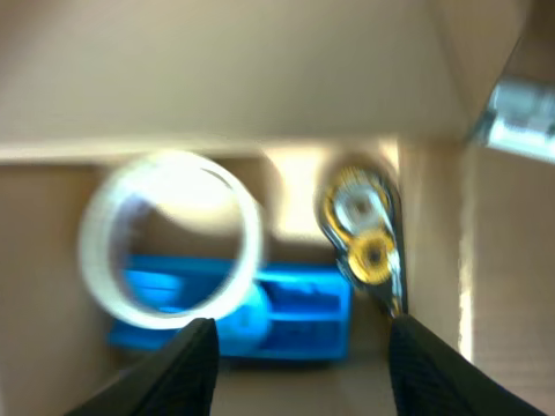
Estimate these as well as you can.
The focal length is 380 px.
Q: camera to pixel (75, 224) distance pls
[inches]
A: 8.5 in
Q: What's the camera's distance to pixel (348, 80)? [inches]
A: 5.7 in
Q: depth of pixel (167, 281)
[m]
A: 0.219 m
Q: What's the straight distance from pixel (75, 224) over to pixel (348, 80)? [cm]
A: 16.8 cm
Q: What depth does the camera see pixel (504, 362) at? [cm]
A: 23.1 cm
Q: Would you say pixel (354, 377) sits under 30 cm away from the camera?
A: yes
